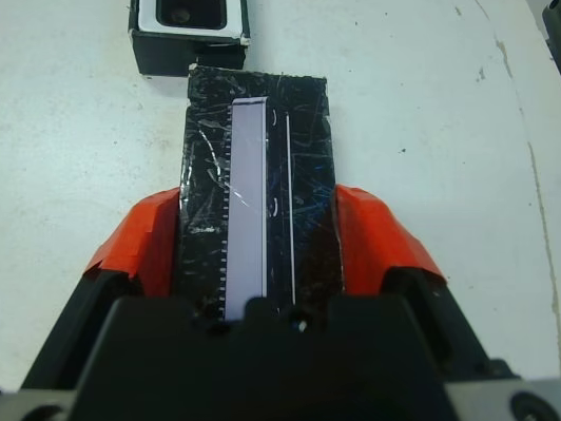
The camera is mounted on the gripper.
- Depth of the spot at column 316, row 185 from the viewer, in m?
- It's 0.12 m away.
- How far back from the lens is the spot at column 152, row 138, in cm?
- Roughly 14 cm.
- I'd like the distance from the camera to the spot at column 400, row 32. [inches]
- About 8 in from the camera.
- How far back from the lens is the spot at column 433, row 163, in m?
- That's 0.16 m.
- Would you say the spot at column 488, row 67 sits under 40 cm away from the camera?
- Yes.
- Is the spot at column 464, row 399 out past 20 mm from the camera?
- Yes.
